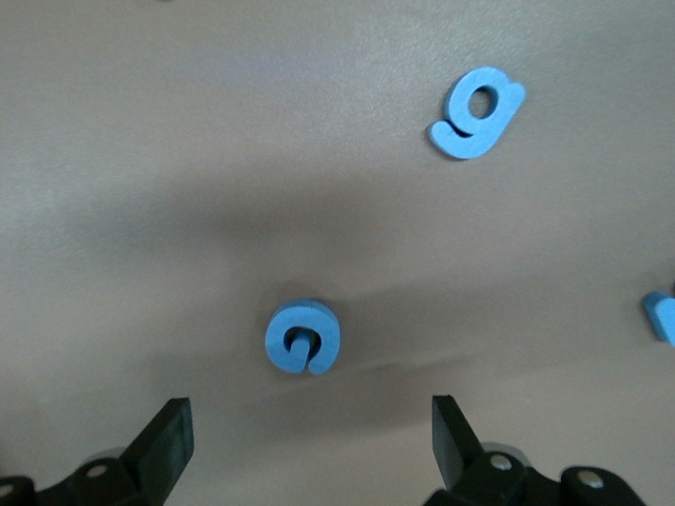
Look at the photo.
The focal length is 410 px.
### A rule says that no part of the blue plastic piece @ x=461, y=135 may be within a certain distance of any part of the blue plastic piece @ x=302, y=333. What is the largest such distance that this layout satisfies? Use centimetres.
8cm

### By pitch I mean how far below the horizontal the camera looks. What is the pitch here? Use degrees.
75 deg

